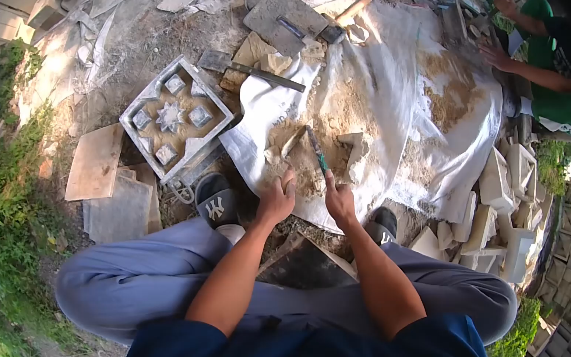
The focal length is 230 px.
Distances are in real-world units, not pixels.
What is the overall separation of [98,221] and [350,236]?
74.2cm

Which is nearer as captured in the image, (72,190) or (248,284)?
(248,284)

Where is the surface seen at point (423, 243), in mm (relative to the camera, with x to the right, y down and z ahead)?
(467, 206, 636)

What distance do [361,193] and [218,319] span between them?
19.54 inches

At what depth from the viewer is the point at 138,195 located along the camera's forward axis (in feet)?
1.80

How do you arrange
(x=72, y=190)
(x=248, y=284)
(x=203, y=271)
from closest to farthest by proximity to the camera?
1. (x=248, y=284)
2. (x=203, y=271)
3. (x=72, y=190)

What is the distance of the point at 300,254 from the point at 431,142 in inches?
21.51

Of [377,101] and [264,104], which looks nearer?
[264,104]

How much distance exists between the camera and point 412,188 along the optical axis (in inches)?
25.09

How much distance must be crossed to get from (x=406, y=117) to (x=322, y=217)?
392mm

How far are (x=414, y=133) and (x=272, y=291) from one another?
61.1cm

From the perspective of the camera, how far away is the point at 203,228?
503 mm

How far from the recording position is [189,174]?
0.60 m

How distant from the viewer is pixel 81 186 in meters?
0.49

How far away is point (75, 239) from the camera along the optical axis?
23.09 inches

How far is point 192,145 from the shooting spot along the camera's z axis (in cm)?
47.7

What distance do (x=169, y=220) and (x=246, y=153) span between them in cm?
33.6

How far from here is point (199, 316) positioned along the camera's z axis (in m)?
0.27

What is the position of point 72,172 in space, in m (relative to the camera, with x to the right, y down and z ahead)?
(-0.713, -0.044, 0.511)

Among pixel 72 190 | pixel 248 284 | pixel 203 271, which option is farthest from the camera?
pixel 72 190

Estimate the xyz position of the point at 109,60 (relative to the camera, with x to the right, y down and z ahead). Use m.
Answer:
(-0.629, -0.460, 0.561)

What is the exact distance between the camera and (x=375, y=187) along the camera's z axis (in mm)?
626

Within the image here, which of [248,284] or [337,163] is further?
[337,163]
